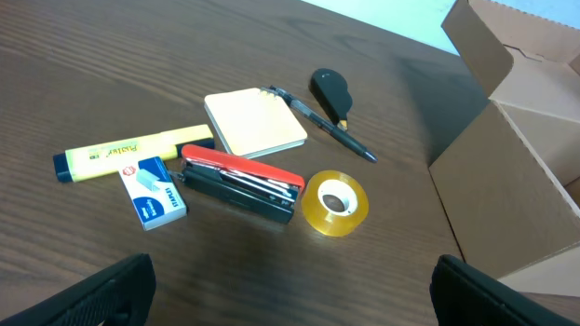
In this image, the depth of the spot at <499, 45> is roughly 26.9 centimeters.
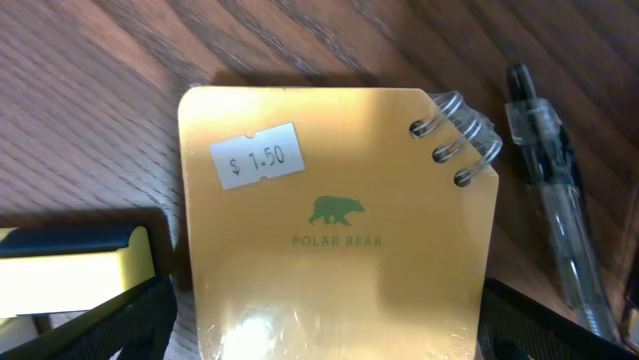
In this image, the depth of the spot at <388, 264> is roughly 8.6 centimeters.
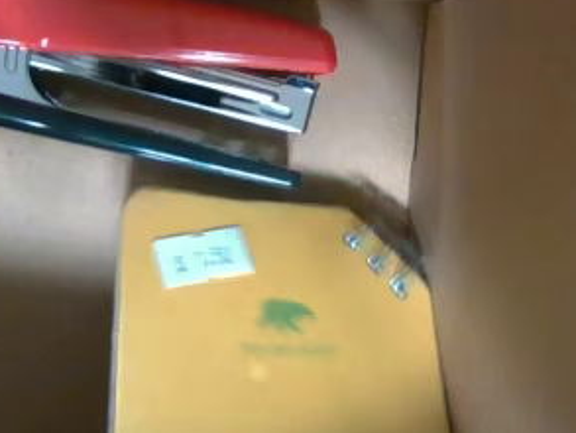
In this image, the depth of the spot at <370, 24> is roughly 17.5 centimeters.
